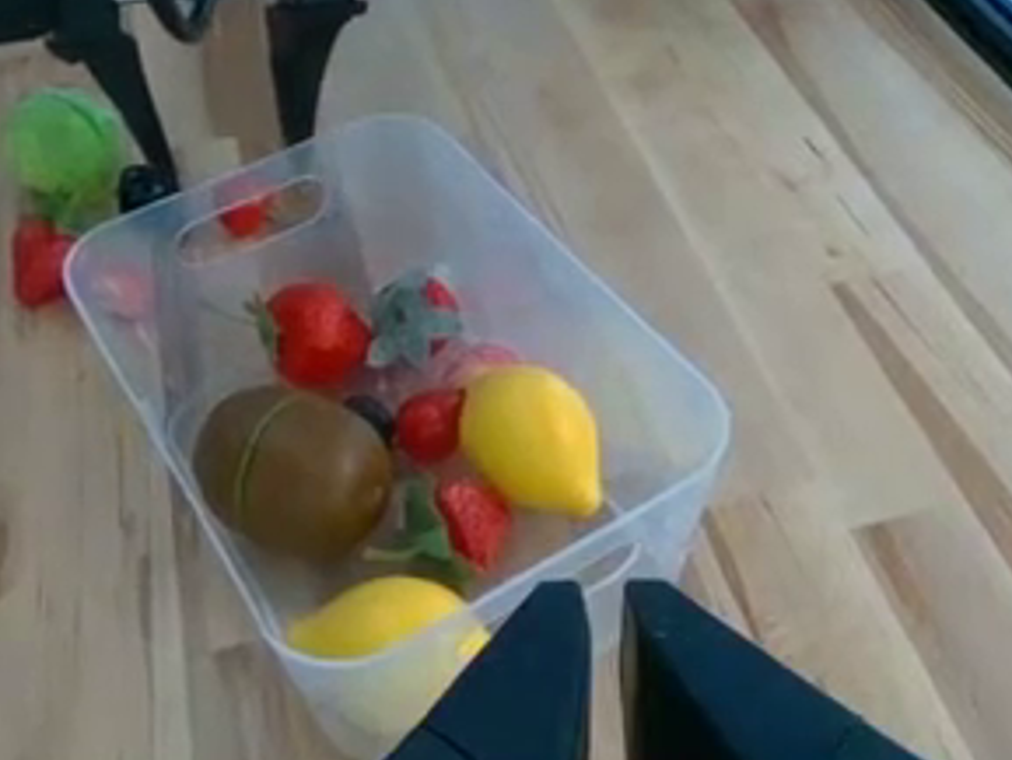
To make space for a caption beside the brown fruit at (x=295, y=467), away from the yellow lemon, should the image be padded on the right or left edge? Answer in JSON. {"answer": "left"}
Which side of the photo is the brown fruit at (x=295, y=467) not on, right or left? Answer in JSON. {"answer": "right"}
